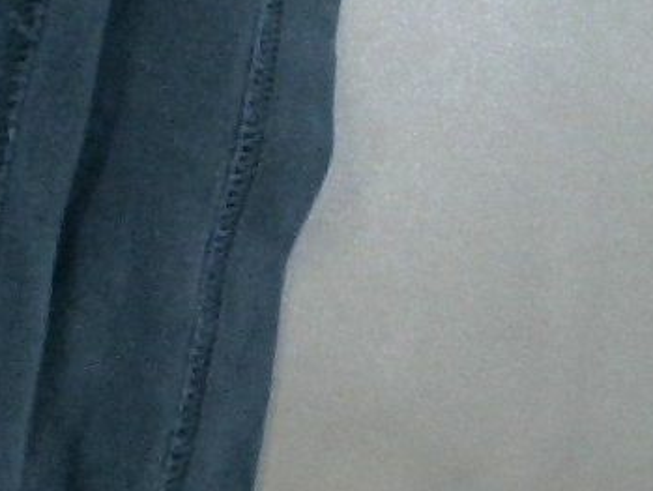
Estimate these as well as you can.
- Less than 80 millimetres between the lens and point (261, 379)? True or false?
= false
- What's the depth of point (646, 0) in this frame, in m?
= 0.224
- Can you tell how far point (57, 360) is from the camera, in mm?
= 163
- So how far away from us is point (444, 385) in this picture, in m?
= 0.193
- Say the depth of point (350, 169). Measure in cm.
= 19.6
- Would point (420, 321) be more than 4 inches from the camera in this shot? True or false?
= true
